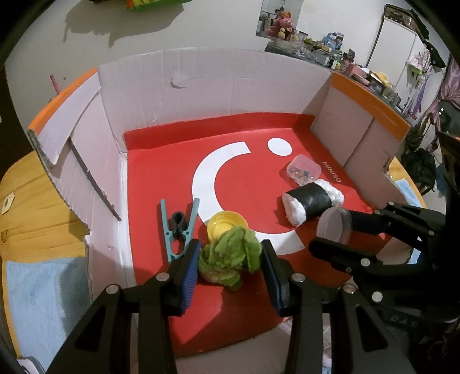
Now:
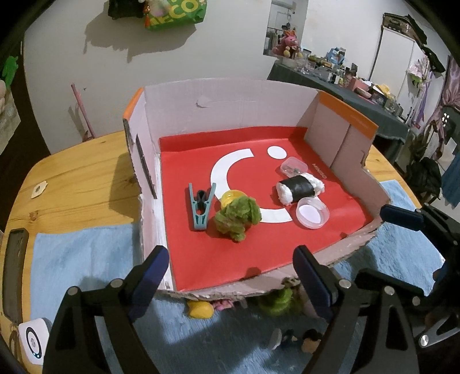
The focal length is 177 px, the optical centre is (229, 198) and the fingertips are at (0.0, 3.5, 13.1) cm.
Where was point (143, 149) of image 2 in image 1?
[86, 161]
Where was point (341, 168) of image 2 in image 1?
[357, 170]
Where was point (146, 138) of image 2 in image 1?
[101, 136]
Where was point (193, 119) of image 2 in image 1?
[166, 104]
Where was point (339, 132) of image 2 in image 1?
[358, 125]
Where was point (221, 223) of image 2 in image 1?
[203, 274]
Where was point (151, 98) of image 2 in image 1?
[108, 80]
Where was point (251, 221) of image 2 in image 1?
[248, 269]
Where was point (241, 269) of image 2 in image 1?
[238, 328]
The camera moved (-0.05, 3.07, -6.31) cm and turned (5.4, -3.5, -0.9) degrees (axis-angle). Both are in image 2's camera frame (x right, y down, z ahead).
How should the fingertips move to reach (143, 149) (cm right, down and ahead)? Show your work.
Match in image 1: (86, 161)
Lens distortion: too large to triangulate
Estimated depth ~ 16.2 cm
Right of the camera ~ -9.0 cm
Down from the camera ~ -5.0 cm
Offset = (right, down, depth) - fingertips = (-9.0, -5.0, 16.2) - (0.0, 3.5, 13.1) = (-9.0, -8.5, 3.1) cm
Would closing now pinch that exact spot? no
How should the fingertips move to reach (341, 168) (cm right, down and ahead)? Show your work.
Match in image 1: (357, 170)
Lens distortion: too large to triangulate
Estimated depth ~ 24.2 cm
Right of the camera ~ 18.0 cm
Down from the camera ~ -4.8 cm
Offset = (right, down, depth) - fingertips = (18.0, -4.8, 24.2) - (0.0, 3.5, 13.1) = (18.0, -8.3, 11.1) cm
Would closing now pinch that exact spot? no
